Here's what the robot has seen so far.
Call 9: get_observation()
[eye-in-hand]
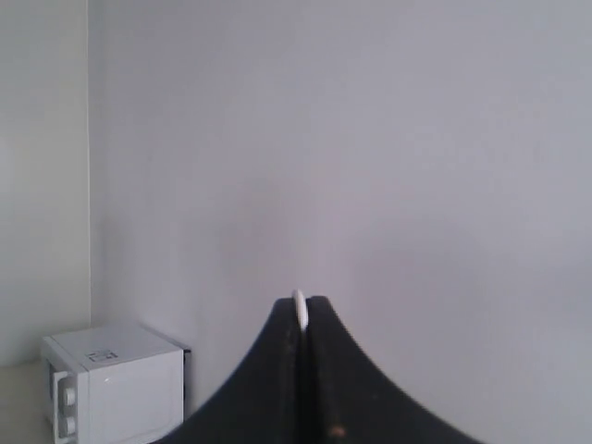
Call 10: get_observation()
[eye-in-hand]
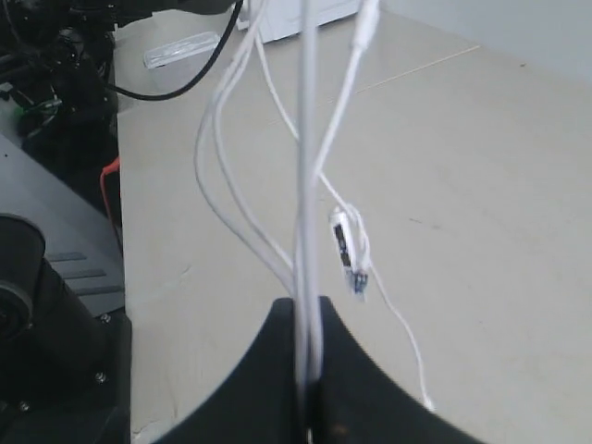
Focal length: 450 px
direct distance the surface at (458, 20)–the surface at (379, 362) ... 29.9 in
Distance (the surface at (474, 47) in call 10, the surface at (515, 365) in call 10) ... 26.6 in
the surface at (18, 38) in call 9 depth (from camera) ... 74.6 in
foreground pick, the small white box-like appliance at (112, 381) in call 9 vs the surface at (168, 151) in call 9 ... The small white box-like appliance at (112, 381) in call 9
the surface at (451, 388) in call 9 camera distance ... 28.1 in
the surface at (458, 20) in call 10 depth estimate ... 36.1 in
